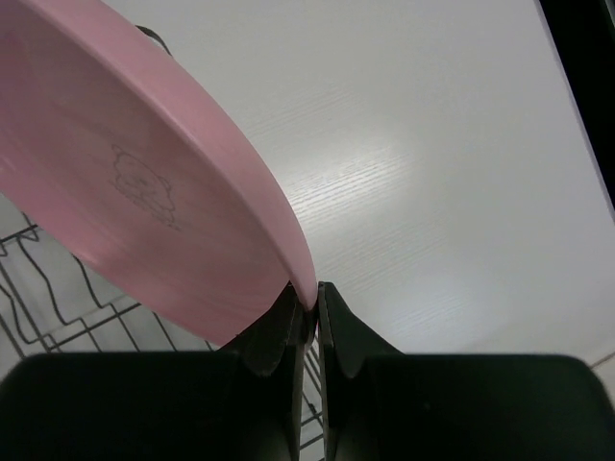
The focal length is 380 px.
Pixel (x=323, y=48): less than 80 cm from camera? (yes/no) yes
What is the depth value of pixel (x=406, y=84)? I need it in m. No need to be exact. about 0.43 m
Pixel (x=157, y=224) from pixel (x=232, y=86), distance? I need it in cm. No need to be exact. about 26 cm
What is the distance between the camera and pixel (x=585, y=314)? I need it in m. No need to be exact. about 0.48 m
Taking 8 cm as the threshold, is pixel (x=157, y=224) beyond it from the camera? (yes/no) yes
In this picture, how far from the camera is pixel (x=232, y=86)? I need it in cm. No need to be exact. about 40 cm
